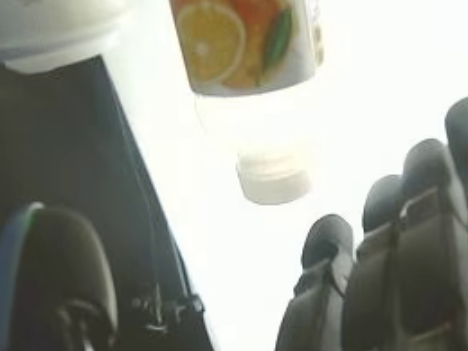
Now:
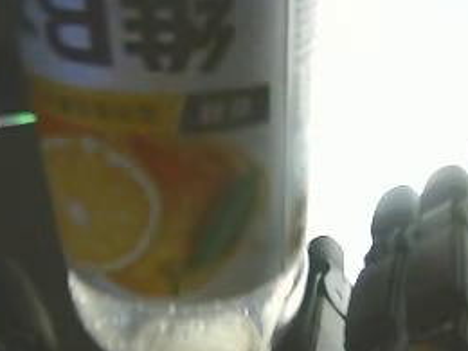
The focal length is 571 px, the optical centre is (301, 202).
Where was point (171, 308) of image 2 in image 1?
moved
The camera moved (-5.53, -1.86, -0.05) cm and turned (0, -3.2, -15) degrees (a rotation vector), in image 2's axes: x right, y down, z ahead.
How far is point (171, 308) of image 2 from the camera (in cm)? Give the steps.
In image 1: it moved, so can't triangulate
Depth by eye ≈ 11.8 cm
